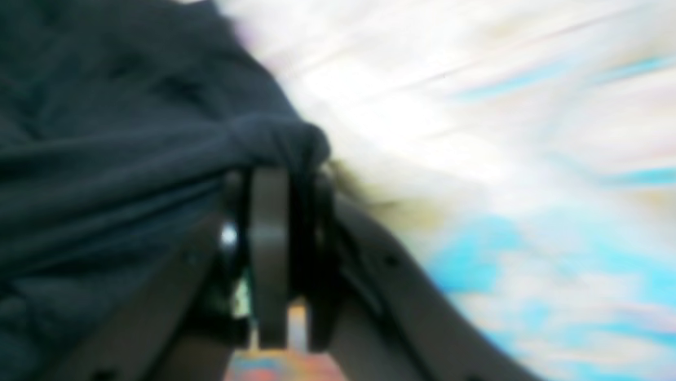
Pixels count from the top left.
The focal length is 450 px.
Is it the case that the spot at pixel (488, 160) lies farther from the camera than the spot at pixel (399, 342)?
Yep.
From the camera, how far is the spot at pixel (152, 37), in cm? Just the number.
19.4
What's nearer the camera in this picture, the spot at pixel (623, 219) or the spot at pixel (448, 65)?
spot at pixel (623, 219)
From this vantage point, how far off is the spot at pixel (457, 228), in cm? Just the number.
15.8
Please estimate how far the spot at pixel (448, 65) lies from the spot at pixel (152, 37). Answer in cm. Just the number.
12.7
